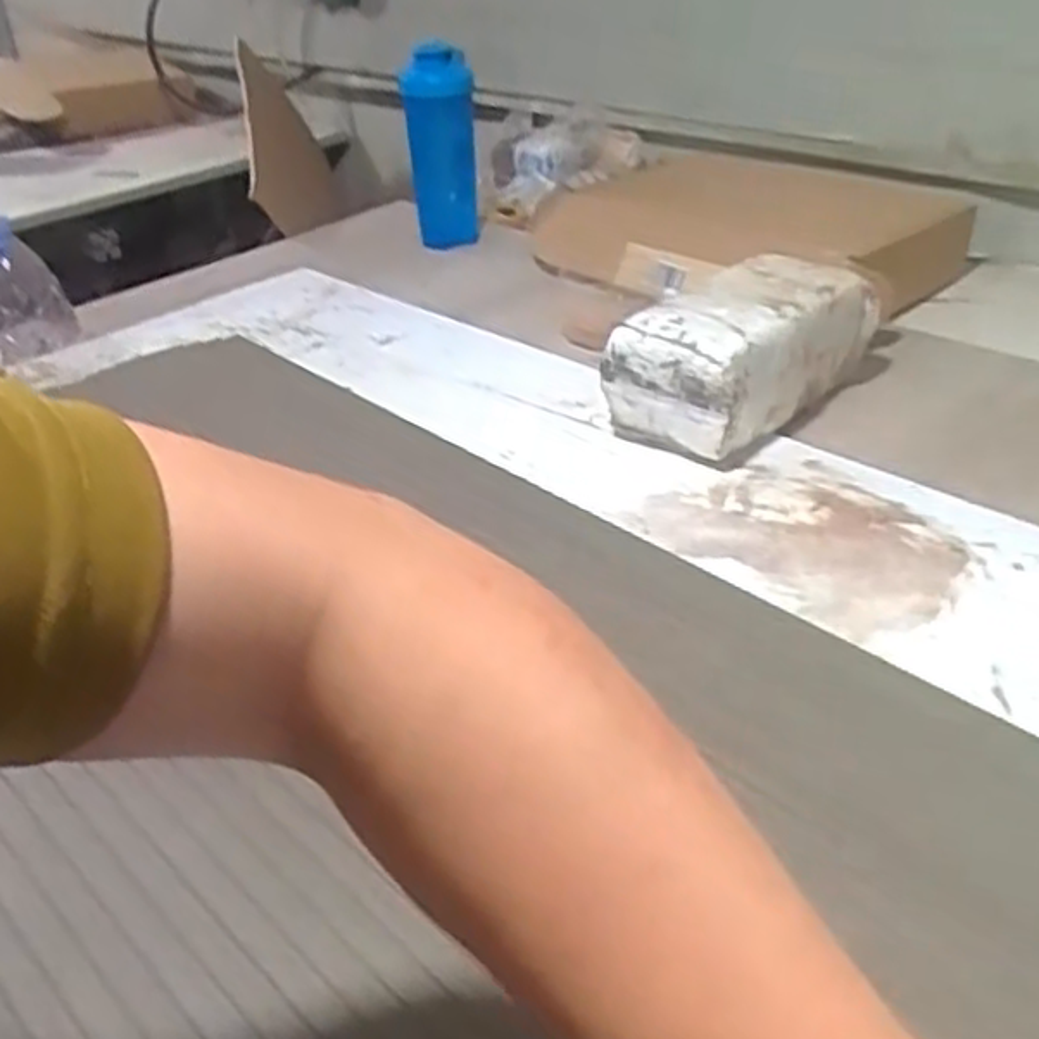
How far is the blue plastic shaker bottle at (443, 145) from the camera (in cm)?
135.5
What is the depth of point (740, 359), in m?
0.864
